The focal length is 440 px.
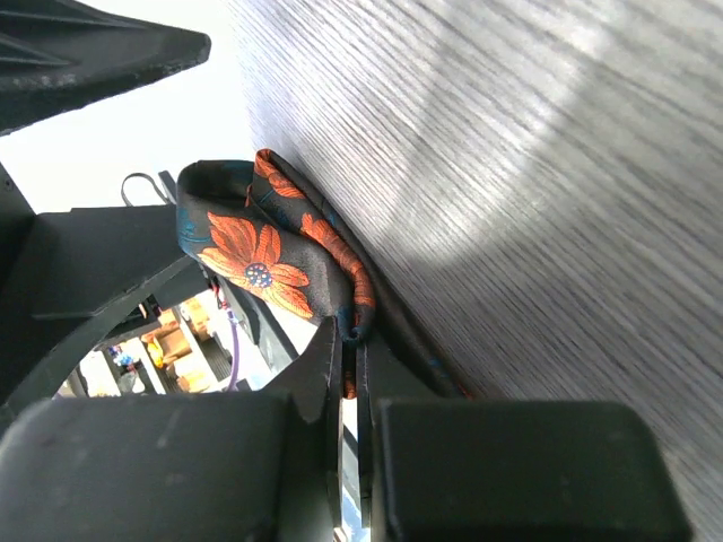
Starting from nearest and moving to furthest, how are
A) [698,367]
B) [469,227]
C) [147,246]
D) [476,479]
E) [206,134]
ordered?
[476,479] → [698,367] → [469,227] → [147,246] → [206,134]

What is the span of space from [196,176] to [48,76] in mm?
54

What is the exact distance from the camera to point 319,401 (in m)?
0.077

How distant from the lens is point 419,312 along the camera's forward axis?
12.8 centimetres

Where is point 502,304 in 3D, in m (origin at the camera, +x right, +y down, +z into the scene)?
(0.029, 0.007, 0.093)

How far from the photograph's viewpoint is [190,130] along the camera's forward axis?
284 mm

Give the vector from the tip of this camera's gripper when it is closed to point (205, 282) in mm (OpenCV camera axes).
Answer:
(-150, -6, 277)

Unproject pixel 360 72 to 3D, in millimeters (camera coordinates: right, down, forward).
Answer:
(-1, -44, 98)

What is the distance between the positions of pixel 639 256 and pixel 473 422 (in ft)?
0.143

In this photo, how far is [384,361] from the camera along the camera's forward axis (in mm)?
101

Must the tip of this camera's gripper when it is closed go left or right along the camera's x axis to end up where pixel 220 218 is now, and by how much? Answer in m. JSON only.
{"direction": "left", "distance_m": 0.044}

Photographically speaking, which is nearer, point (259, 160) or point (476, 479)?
point (476, 479)

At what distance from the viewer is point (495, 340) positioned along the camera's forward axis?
0.335ft

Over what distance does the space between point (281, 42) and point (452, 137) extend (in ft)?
0.225

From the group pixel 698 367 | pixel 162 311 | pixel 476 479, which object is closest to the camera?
pixel 476 479

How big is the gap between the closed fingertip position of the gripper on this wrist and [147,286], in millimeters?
83

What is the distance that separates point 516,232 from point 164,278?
0.464 feet

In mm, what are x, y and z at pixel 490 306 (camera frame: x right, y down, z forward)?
(28, 8, 97)

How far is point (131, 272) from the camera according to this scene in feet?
0.547

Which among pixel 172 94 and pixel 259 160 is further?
pixel 172 94

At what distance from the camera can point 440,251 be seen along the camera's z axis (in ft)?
0.342

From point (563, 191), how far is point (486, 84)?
0.069 feet

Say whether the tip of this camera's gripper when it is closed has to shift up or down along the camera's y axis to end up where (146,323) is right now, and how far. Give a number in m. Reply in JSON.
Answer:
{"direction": "down", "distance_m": 0.029}

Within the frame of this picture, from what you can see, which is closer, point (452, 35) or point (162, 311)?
point (452, 35)

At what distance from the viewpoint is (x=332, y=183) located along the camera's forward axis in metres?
0.137

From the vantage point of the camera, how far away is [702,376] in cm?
6.2

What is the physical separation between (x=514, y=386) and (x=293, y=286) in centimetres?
7.5
